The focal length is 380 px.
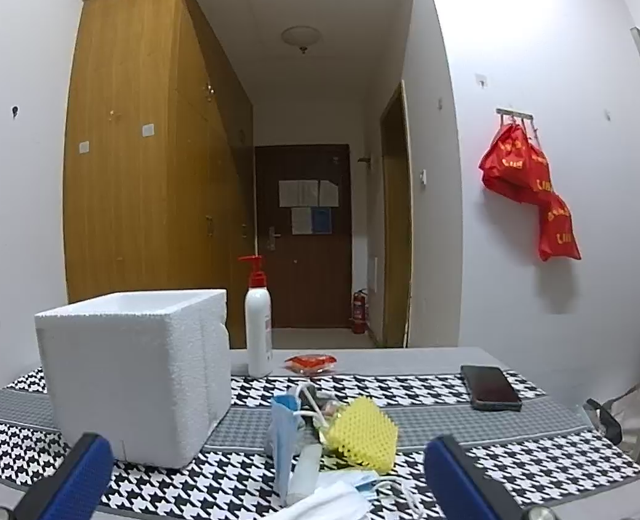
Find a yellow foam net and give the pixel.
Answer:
(362,425)

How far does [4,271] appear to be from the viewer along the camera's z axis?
113.5 cm

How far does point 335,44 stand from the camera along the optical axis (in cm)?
274.5

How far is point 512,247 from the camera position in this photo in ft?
4.986

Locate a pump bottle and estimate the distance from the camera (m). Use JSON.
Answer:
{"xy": [259, 328], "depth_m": 0.595}

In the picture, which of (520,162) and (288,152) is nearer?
(520,162)

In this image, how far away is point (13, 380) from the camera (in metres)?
1.114

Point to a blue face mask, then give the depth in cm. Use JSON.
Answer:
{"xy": [284, 433], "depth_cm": 29.1}

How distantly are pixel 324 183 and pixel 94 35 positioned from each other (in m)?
2.935

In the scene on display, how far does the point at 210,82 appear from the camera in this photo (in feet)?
7.634

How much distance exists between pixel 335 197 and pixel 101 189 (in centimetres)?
288.4

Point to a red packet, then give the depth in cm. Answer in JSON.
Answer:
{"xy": [311, 364], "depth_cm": 61.4}

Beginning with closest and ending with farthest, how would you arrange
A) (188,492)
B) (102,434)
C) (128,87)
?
(188,492)
(102,434)
(128,87)

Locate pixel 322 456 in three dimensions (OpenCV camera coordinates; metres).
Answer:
(0.007, 0.205, 0.361)

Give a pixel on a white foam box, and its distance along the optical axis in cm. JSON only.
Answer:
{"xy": [138, 375], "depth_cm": 30.8}

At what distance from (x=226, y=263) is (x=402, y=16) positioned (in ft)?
7.267

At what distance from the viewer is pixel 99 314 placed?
0.308 meters

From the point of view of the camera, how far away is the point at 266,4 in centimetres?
211.7

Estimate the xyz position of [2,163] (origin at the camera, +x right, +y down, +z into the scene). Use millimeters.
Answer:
(-1269, -482, 1120)

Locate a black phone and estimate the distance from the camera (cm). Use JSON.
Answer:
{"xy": [490, 388], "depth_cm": 51.4}

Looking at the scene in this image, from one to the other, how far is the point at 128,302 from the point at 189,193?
1572mm

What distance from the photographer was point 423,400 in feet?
1.666

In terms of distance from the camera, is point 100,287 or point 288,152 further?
point 288,152
